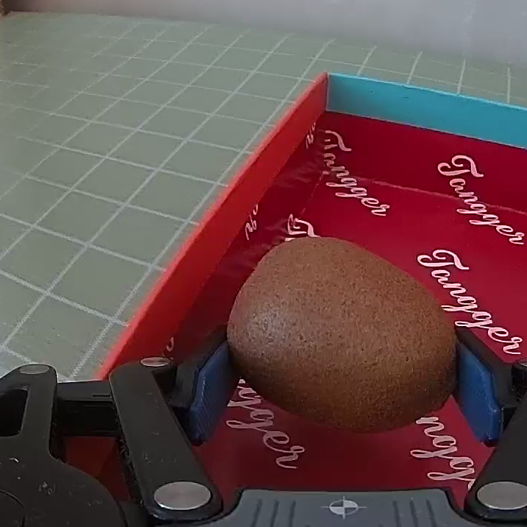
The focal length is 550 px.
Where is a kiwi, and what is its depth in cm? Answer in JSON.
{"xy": [330, 332], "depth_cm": 11.8}
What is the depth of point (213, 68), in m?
0.403
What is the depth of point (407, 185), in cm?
28.8
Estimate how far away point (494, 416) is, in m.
0.098
